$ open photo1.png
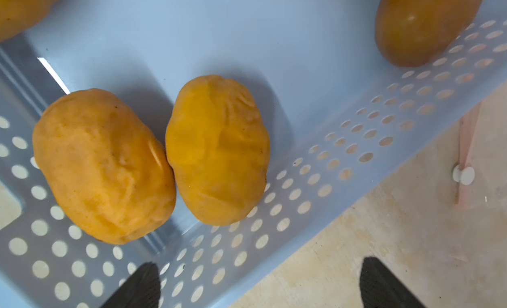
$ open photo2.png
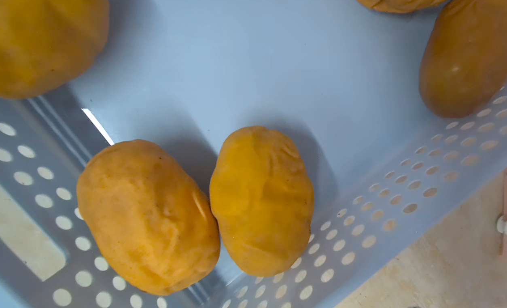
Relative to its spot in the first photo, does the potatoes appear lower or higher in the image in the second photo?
Lower.
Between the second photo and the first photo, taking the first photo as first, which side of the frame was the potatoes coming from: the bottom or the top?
The top.
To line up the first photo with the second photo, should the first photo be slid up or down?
Down.
